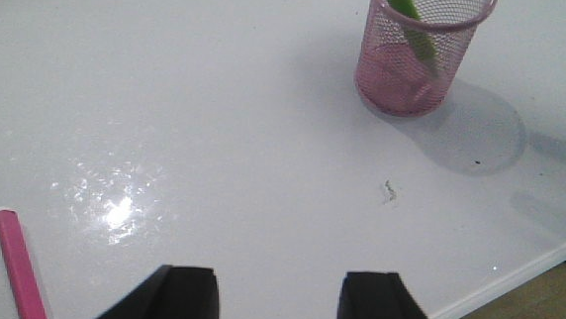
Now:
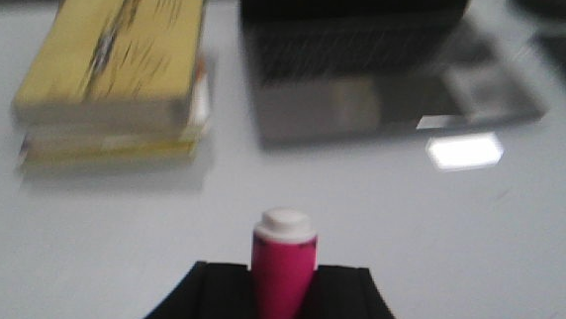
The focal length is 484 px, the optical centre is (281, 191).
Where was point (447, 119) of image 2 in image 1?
out of view
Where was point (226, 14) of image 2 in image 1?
out of view
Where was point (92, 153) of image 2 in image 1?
out of view
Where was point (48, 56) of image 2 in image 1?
out of view
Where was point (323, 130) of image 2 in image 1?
out of view
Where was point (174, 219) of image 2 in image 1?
[38, 10]
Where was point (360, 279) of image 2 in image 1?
on the gripper
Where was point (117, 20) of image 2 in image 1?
out of view
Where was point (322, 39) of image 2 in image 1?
out of view
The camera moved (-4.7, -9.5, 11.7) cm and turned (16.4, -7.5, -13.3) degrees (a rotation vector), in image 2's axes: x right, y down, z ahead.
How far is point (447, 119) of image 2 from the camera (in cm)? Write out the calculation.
In image 1: out of view, so can't triangulate
Estimated depth ≈ 50.2 cm
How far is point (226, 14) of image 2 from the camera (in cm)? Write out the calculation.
In image 1: out of view, so can't triangulate
Estimated depth ≈ 64.0 cm
